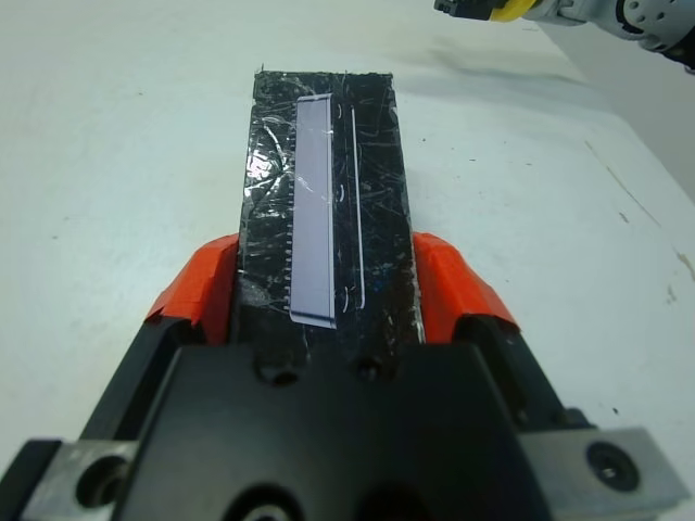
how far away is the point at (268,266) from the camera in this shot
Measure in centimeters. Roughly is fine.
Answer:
11 centimeters or so.
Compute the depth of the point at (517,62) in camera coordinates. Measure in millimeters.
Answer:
The point at (517,62) sits about 327 millimeters away.
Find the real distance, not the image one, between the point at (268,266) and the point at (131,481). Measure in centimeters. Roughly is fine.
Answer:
About 7 centimeters, straight-line.
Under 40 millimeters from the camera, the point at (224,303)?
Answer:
No
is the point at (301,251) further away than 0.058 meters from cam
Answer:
Yes
